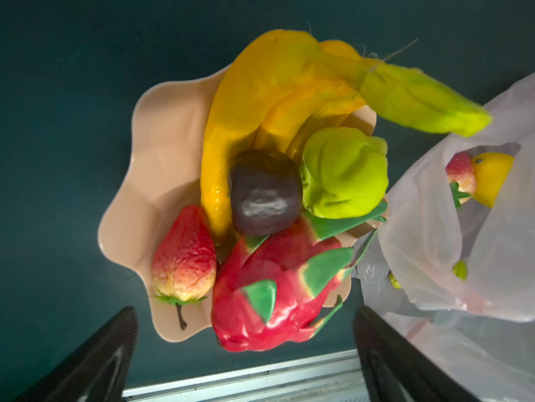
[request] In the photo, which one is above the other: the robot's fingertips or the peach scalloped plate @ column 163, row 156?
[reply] In the photo, the peach scalloped plate @ column 163, row 156 is above the robot's fingertips.
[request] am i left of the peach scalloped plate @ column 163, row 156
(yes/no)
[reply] no
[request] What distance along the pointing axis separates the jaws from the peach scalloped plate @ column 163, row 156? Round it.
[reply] It's 5 inches.
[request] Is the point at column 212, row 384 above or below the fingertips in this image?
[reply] In the image, the point at column 212, row 384 is below the fingertips.
